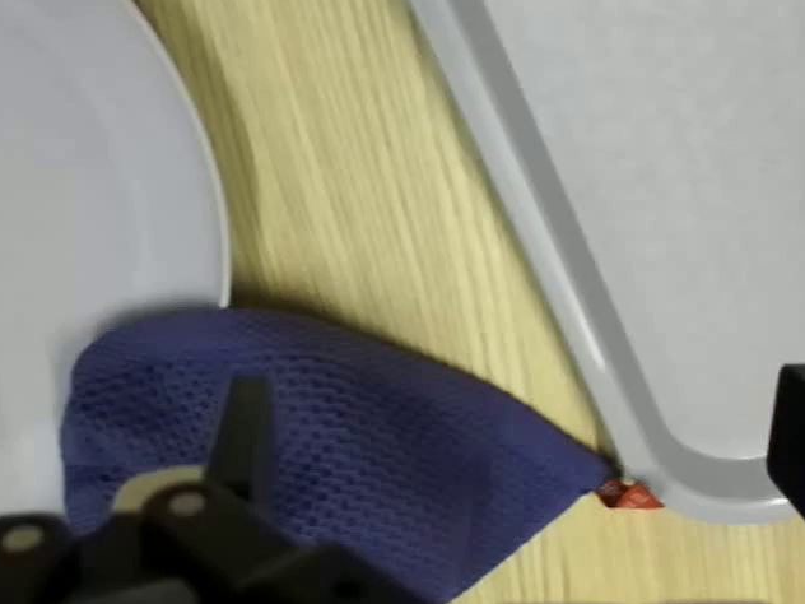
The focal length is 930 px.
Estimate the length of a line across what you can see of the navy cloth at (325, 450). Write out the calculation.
Actual size ≈ 19.8 cm
Opposite edges: (69, 400), (575, 499)
Size in the image = sqrt((575 - 69)^2 + (499 - 400)^2) = 516 px
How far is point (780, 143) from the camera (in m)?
0.307
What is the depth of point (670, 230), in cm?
32.0
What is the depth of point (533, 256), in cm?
30.7
